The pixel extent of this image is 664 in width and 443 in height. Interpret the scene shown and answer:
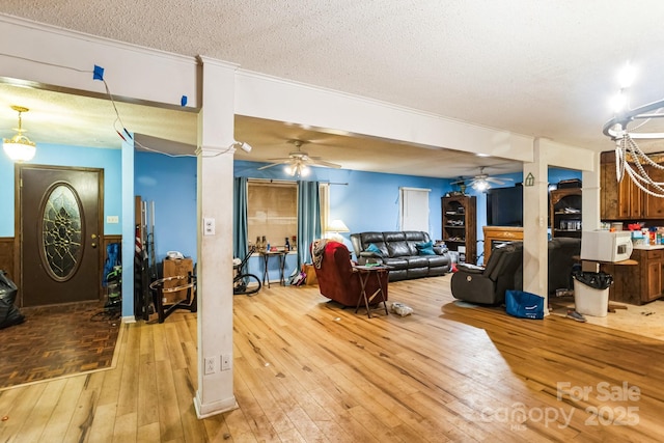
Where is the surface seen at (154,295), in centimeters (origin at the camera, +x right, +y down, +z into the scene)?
(-249, 103, 461)

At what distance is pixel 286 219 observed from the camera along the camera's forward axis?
6.81 m

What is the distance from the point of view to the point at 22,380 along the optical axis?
2664 millimetres

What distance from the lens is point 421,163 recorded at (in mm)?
6531

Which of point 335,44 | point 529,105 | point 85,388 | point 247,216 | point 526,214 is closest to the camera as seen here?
point 335,44

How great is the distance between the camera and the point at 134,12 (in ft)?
5.73

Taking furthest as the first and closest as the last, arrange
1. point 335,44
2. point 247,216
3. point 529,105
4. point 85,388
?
1. point 247,216
2. point 529,105
3. point 85,388
4. point 335,44

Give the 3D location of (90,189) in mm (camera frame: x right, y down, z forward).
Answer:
(-3671, -489, 5004)

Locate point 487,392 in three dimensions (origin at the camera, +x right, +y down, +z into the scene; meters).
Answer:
(1.17, 1.29, 2.49)

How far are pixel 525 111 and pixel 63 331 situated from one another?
18.4 ft

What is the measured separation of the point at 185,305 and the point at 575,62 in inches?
190

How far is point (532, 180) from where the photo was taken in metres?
4.42

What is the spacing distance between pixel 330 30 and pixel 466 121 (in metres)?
2.31

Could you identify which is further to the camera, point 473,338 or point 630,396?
point 473,338

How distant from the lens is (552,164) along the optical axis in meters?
4.65

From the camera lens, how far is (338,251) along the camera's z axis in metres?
4.63

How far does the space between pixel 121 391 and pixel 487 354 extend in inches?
125

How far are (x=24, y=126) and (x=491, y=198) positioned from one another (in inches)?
336

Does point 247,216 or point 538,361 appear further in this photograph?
point 247,216

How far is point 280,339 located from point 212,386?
4.53ft

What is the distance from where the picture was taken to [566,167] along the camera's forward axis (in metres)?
4.89

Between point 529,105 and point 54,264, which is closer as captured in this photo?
point 529,105

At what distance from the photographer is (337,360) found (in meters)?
3.06
